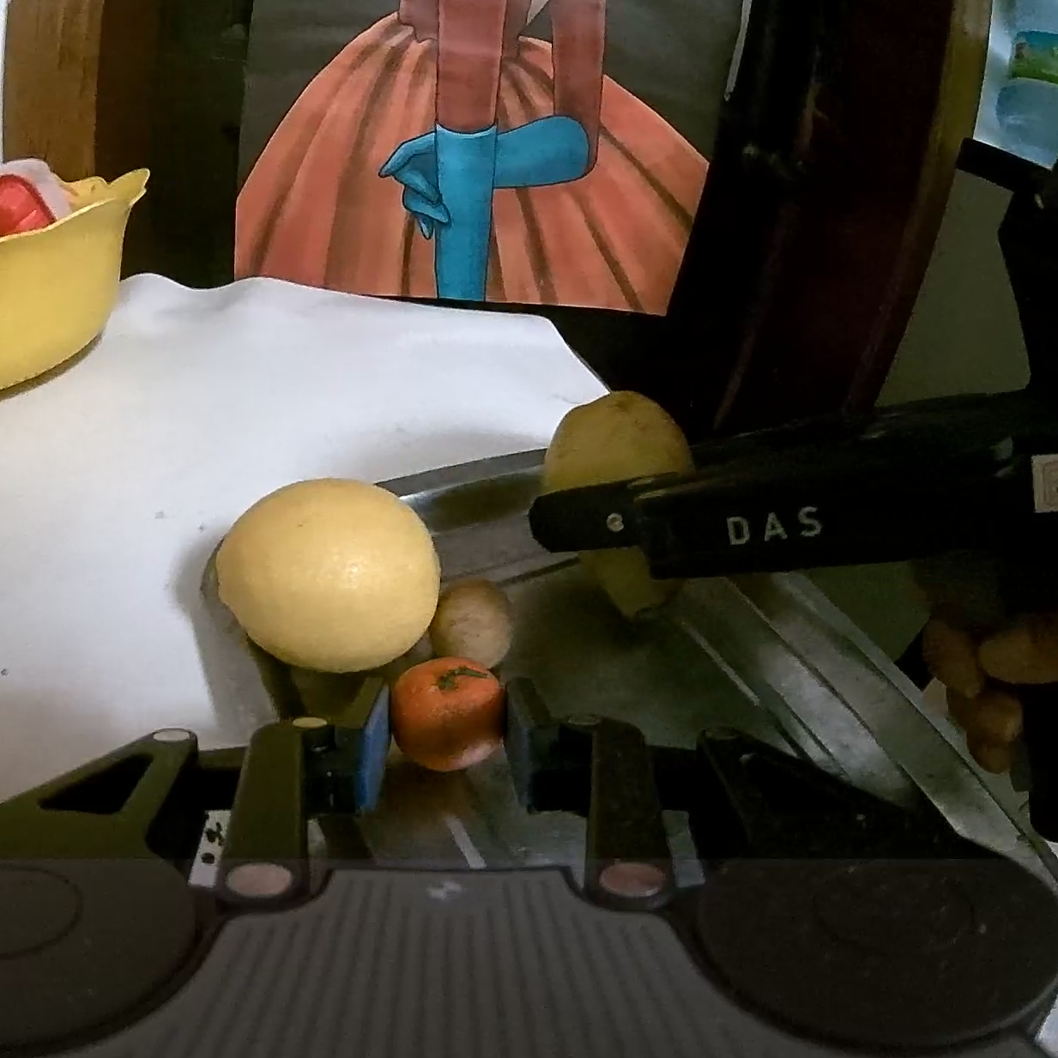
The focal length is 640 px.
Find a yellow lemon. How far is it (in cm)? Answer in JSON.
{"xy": [331, 575], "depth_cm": 16.1}
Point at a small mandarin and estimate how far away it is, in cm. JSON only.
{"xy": [447, 712], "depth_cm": 14.0}
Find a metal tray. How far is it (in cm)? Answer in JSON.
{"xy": [767, 676], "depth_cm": 20.1}
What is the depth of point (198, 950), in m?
0.05
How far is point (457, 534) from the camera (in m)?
0.24
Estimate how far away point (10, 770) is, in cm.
13.9
